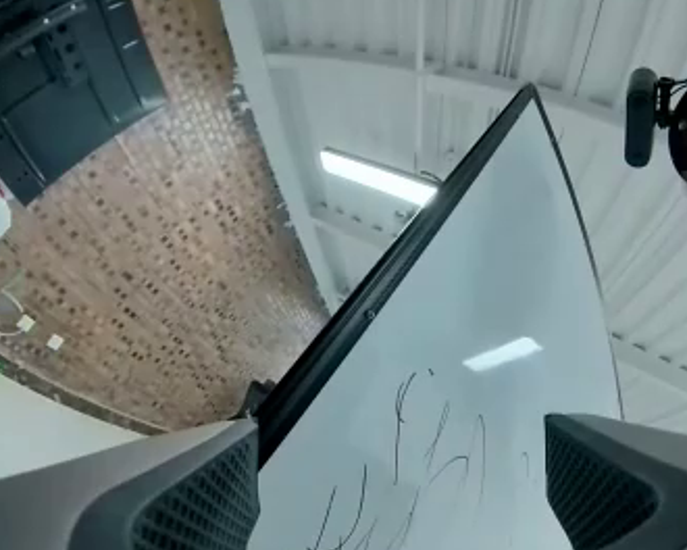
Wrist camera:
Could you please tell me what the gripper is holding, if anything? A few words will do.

Nothing at all

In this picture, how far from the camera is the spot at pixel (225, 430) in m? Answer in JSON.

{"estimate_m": 0.08}

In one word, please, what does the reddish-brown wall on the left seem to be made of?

Brick

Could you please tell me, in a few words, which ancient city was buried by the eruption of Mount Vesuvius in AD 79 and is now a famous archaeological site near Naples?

The city of Pompeii

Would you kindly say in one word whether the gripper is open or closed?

Open

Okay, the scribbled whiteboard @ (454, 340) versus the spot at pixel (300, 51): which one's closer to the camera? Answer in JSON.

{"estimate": "scribbled whiteboard @ (454, 340)"}

